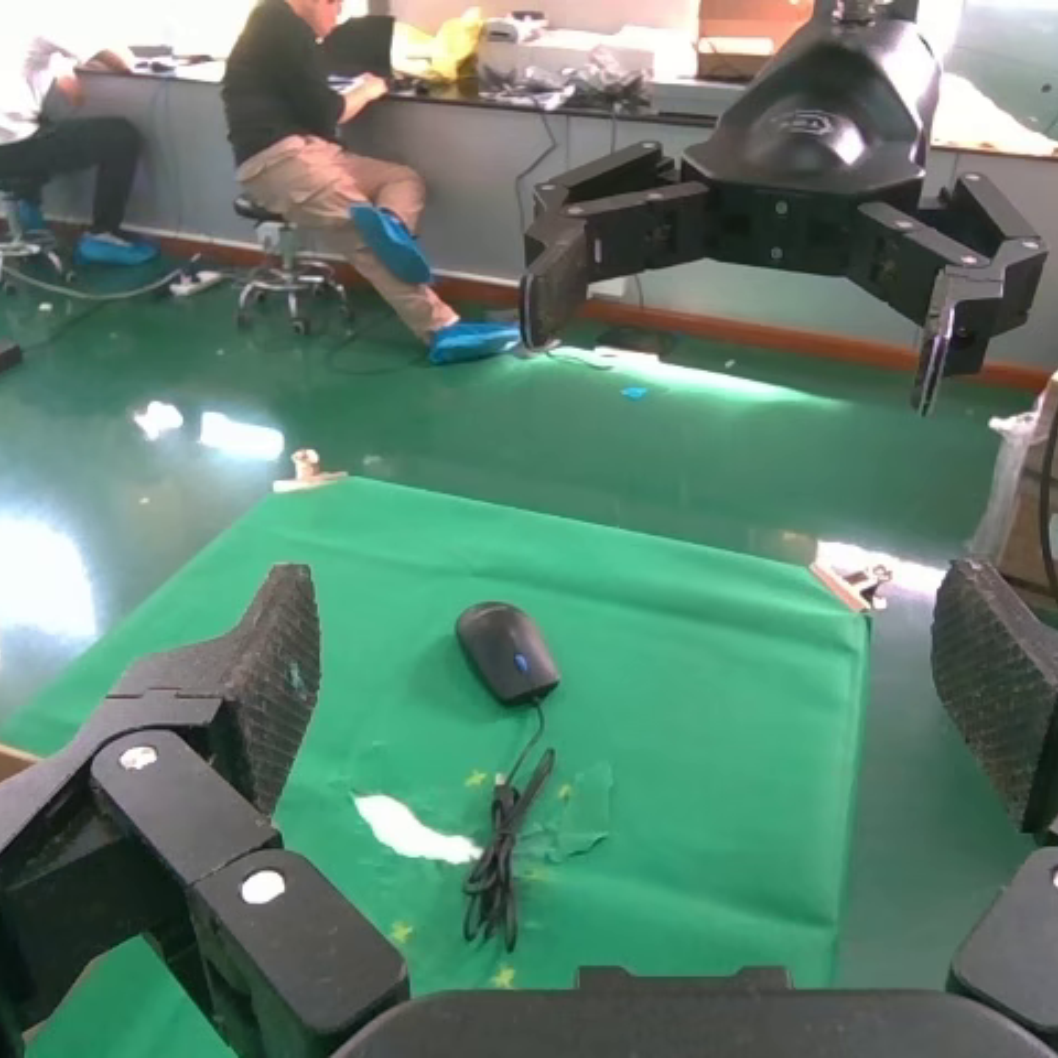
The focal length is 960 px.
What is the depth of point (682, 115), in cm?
251.7
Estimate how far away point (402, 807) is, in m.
0.63
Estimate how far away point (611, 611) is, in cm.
81.1
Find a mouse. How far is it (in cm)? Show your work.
Location: (499, 633)
Edge pixels: (476, 669), (541, 637)
Size in pixels = sqrt((541 - 476)^2 + (669 - 637)^2) = 72 px
True size ≈ 5.5 cm
Distance from the camera = focal length * true size / size in pixels = 960 * 5.5 / 72 = 73.3 cm
